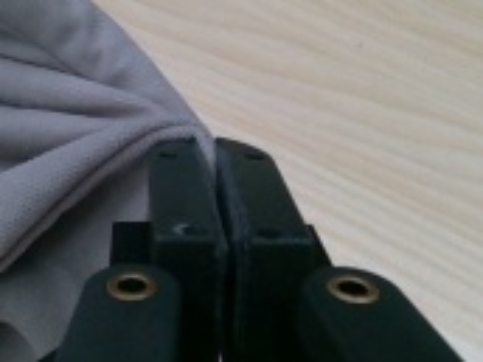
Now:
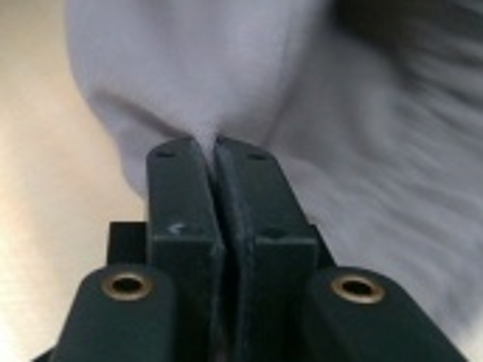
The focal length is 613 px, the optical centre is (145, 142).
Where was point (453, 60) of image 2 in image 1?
[23, 67]
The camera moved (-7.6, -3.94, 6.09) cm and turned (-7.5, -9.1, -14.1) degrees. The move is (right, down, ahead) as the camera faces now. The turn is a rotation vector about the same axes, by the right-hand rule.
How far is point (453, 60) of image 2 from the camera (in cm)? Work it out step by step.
Match in image 1: (23, 67)
Lens distortion: small
Corrected for the turn = (23, 67) rotated by (7.5, 9.1, 14.1) degrees = (151, -30)
Parallax in x = 151 − 453 = -302 px
Pixels from centre = 151 − 145 = 6 px
Depth = (focal length × move right − pixels from centre × move ahead) ÷ parallax = (613 × (-7.6) − 6 × 6.09) ÷ (-302) = (-4658.8 − 36.54) ÷ (-302) = -4695.34 ÷ (-302) = 15.5 cm
